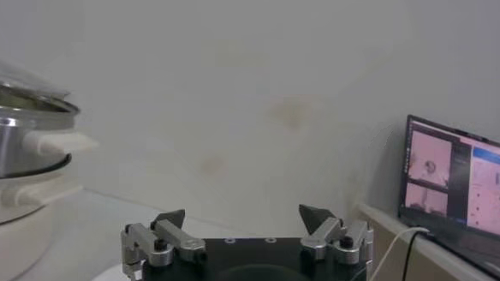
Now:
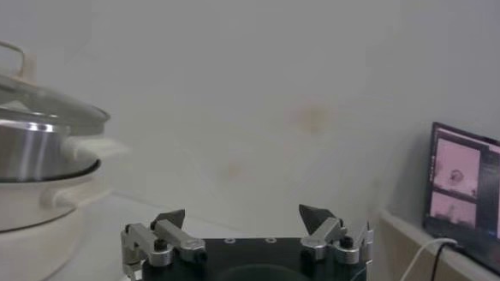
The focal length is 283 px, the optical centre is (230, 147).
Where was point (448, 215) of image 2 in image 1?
[421, 205]
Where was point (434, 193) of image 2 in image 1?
[409, 184]
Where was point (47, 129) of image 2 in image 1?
[10, 123]
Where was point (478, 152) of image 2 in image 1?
[449, 143]
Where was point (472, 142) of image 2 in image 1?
[444, 134]
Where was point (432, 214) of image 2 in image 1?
[407, 204]
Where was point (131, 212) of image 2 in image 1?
[106, 208]
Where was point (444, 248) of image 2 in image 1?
[417, 237]
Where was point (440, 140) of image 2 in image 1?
[414, 133]
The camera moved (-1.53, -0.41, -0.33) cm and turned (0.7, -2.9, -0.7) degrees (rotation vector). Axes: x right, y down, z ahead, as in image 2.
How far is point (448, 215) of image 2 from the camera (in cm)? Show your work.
Same point in image 1: (421, 205)
Lens distortion: small
Without the rotation = (421, 205) rotated by (-0.7, 2.9, 0.7) degrees = (442, 213)
Shift in x = 442 - 448 = -6 px, too small to triangulate
Estimated depth ≈ 62.8 cm
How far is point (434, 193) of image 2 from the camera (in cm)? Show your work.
Same point in image 1: (409, 184)
Lens distortion: small
Without the rotation = (409, 184) rotated by (-0.7, 2.9, 0.7) degrees = (430, 191)
Shift in x = 430 - 434 = -4 px, too small to triangulate
Estimated depth ≈ 63.8 cm
